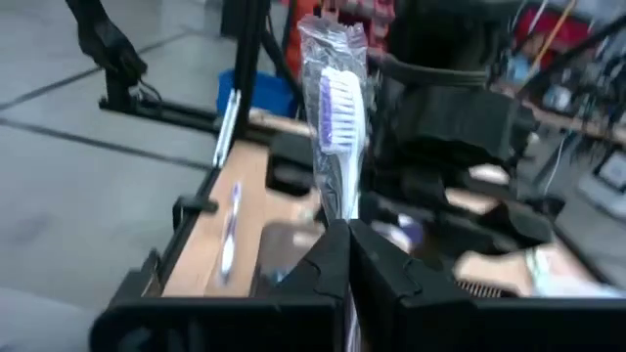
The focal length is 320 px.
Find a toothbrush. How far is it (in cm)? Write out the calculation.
Location: (342, 110)
Edges: (320, 142), (364, 142)
Apparent size = 364 - 320 = 44 px
True size ≈ 1.7 cm
Depth = focal length * true size / apparent size = 320 * 1.7 / 44 = 12.4 cm
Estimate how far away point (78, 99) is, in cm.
226.3
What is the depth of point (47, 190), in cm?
148.4
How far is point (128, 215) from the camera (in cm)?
149.9
